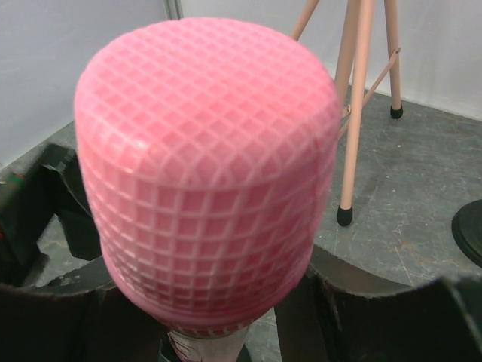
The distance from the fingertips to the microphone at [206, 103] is ten centimetres.
